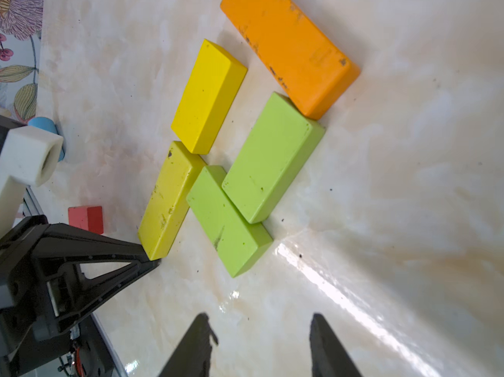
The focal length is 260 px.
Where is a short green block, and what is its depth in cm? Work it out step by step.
Pixel: (283, 138)
Edge pixels: (237, 208), (299, 112)
Apparent span = sqrt((299 - 237)^2 + (208 - 112)^2) = 114 px
True span: about 5.9 cm
Distance = focal length * true span / apparent span = 260 * 5.9 / 114 = 13.5 cm
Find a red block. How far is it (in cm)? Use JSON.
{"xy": [84, 217], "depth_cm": 28.5}
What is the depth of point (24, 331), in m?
0.163
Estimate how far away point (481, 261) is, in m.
0.096
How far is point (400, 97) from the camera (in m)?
0.109
